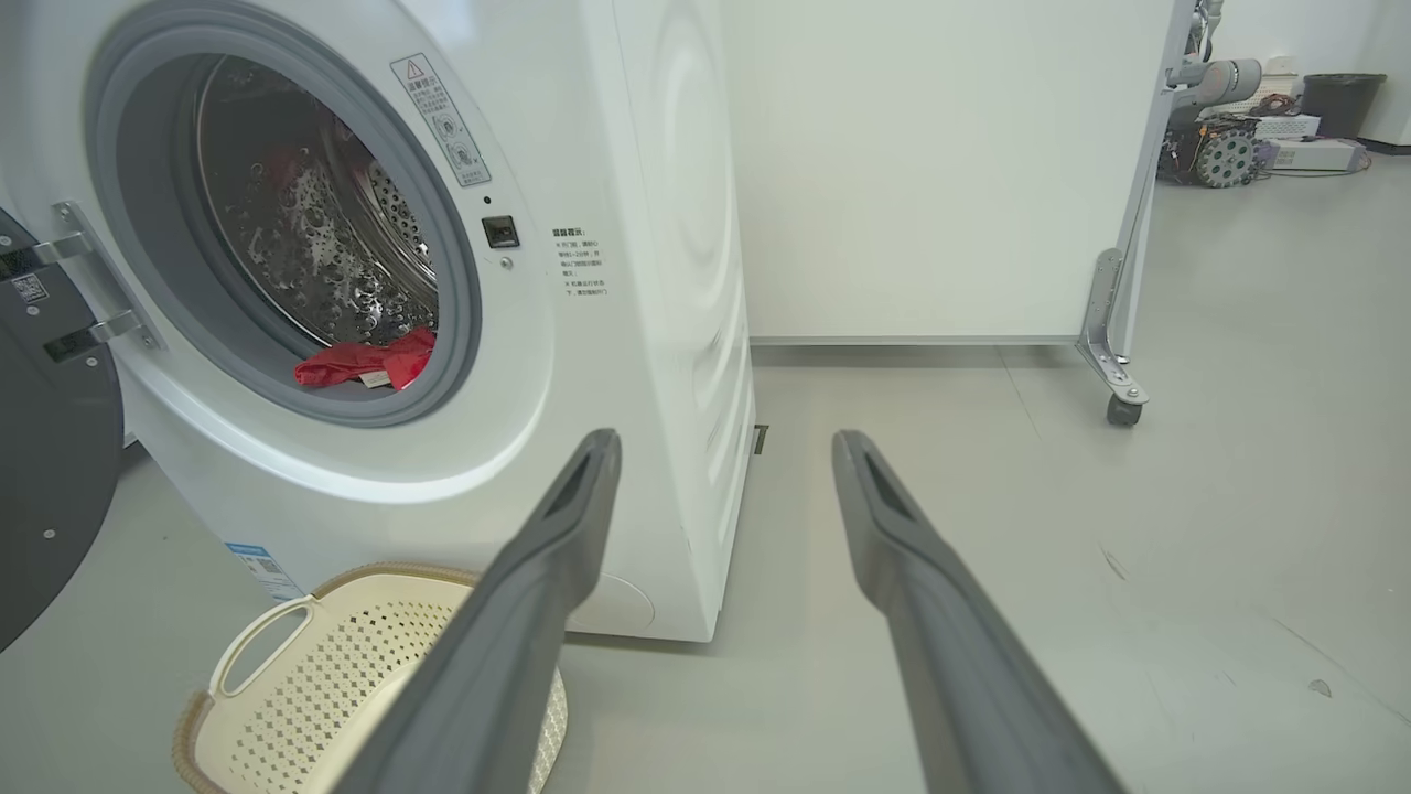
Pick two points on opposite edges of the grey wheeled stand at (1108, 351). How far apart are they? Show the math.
Real size ≈ 25.3 cm
Edge pixels: (1094, 269), (1122, 426)
Size in pixels = √((1122 - 1094)² + (426 - 269)²) = 159 px
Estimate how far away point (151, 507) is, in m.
0.936
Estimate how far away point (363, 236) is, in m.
0.730
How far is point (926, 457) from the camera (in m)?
0.799
